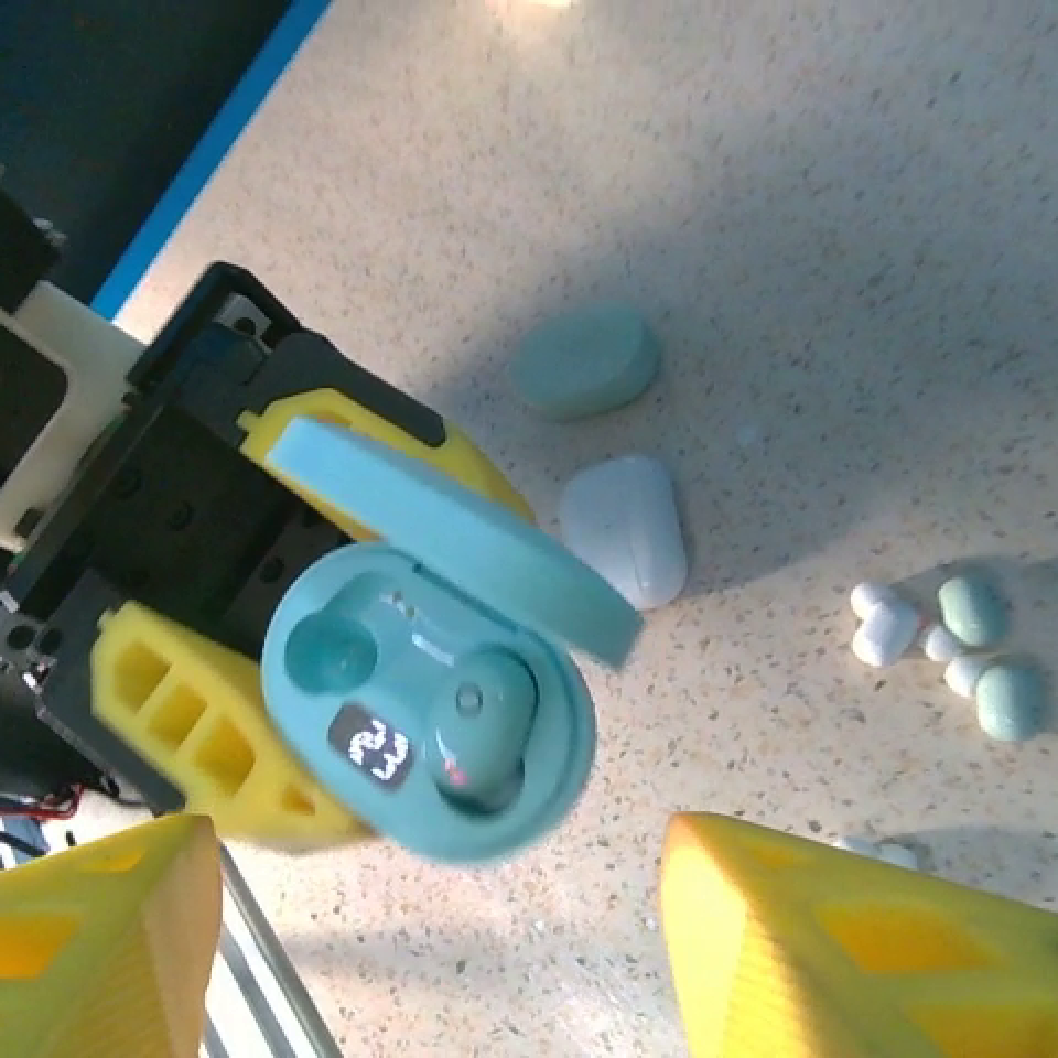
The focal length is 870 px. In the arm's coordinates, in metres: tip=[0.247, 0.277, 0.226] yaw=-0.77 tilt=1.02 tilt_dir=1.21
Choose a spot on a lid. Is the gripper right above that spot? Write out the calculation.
Lid: at (470, 541)
Spot straight below the gripper: (836, 903)
Error right in the image: about 0.008 m (measured in the arm's xy plane; from this camera angle, the point appears left of the landing spot)
Error up in the image: about 0.034 m
Image right, in the arm's axes = (cos(yaw), sin(yaw)) = (cos(-0.77), sin(-0.77)) = (0.718, -0.696)
Image up, in the arm's axes = (-sin(yaw), cos(yaw)) = (0.696, 0.718)
Move = error right * image right + error up * image up = 0.008 * (0.718, -0.696) + 0.034 * (0.696, 0.718) = (0.029, 0.019) m
Goal = tip + move = (0.247, 0.277) + (0.029, 0.019) = (0.276, 0.296) m
Distance to move = sqrt(0.029^2 + 0.019^2) = 0.035 m
Lined up (within 0.02 m)? 0.035 >= 0.02, so no
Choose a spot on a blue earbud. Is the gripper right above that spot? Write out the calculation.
Blue earbud: at (483, 706)
Spot straight below the gripper: (836, 903)
Error right in the image: about -0.007 m
Error up in the image: about 0.022 m
Image right, in the arm's axes = (cos(yaw), sin(yaw)) = (cos(-0.77), sin(-0.77)) = (0.718, -0.696)
Image up, in the arm's axes = (-sin(yaw), cos(yaw)) = (0.696, 0.718)
Move = error right * image right + error up * image up = -0.007 * (0.718, -0.696) + 0.022 * (0.696, 0.718) = (0.010, 0.021) m
Goal = tip + move = (0.247, 0.277) + (0.010, 0.021) = (0.257, 0.298) m
Distance to move = sqrt(0.010^2 + 0.021^2) = 0.023 m
Lined up (within 0.02 m)? 0.023 >= 0.02, so no
